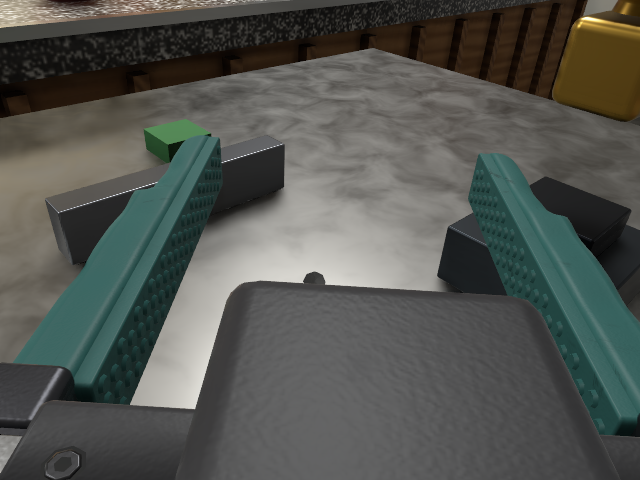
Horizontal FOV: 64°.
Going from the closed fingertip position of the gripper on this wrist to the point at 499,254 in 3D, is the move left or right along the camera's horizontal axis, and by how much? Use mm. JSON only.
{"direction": "right", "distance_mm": 39}

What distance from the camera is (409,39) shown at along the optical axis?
1.452m

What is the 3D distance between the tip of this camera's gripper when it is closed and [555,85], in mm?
235

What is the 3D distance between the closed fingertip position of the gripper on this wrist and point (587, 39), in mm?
231

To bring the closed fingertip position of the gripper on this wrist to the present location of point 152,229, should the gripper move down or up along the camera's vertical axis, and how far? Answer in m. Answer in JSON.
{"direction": "down", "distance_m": 0.021}

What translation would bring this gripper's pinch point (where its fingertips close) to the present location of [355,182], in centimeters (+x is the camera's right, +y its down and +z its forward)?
(3.0, -3.9, 39.3)

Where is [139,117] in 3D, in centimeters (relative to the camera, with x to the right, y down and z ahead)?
(-24.0, -16.3, 68.4)

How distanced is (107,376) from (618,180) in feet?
2.126

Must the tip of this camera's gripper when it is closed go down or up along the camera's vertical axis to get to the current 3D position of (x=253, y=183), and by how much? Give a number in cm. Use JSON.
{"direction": "up", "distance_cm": 3.2}

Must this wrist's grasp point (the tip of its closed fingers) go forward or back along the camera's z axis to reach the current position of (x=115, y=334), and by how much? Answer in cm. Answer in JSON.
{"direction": "back", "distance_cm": 7.8}

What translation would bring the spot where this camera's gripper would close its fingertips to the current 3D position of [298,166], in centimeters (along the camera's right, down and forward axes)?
(-3.3, -6.0, 41.9)

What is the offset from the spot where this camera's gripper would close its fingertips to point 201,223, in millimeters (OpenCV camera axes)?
(-42, 19, -22)

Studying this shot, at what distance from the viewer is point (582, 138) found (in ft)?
2.312

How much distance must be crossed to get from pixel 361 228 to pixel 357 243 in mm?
26

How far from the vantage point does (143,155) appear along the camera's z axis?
1.931ft

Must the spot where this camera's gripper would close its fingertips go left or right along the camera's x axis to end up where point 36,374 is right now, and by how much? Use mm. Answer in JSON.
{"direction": "left", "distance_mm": 51}

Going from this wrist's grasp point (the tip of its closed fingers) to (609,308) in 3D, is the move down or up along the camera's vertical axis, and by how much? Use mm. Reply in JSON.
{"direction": "down", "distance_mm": 36}

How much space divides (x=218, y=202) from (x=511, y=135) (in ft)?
1.407

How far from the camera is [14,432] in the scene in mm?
69

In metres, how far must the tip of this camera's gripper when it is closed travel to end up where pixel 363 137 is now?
0.514
